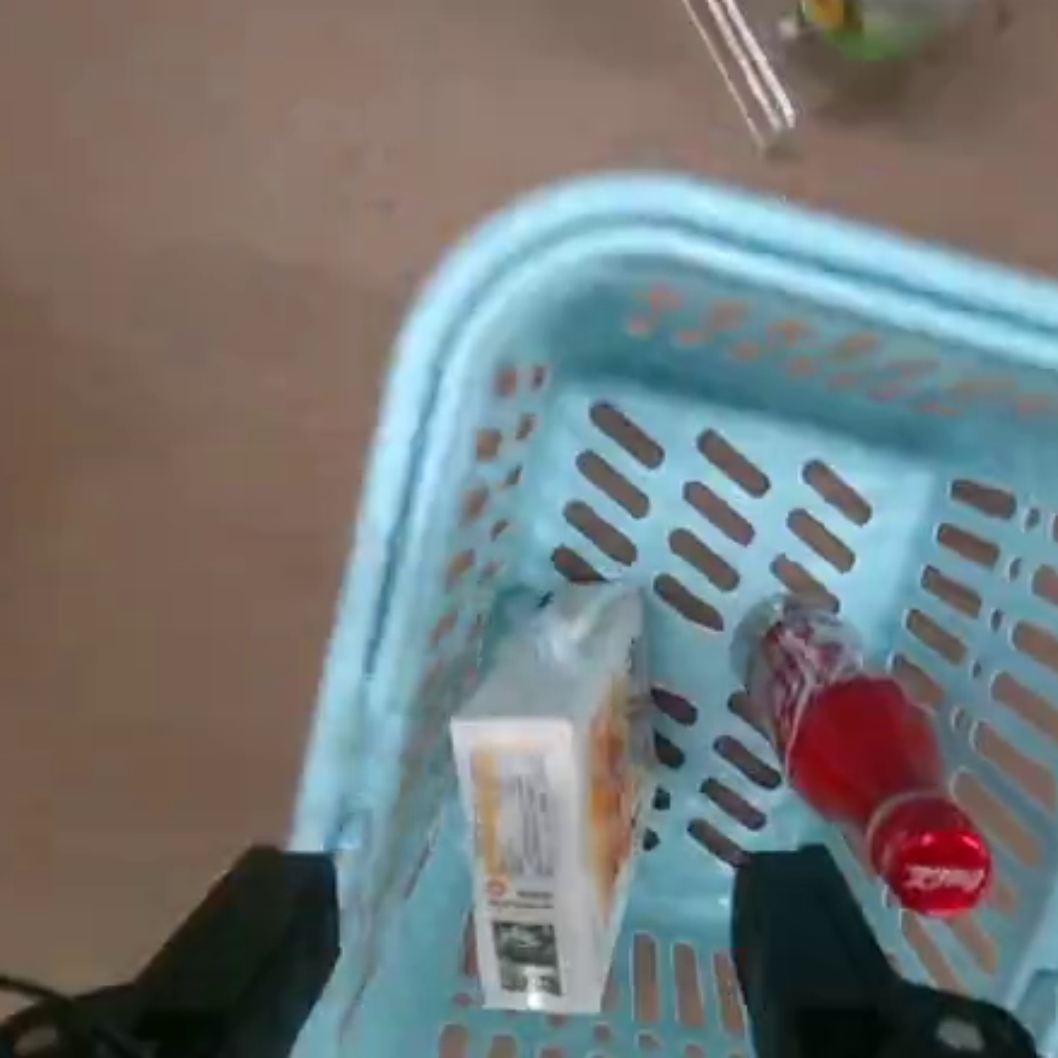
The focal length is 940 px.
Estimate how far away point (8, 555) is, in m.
0.405
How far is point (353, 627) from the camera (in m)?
0.229
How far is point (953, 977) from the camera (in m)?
0.313
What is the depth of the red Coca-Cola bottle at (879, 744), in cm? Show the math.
True span ~ 4.6 cm
Edge pixels: (813, 804), (918, 709)
Span in the image = sqrt((918 - 813)**2 + (804 - 709)**2) = 142 px
Depth = focal length * true span / span in the image = 940 * 4.6 / 142 = 30.5 cm
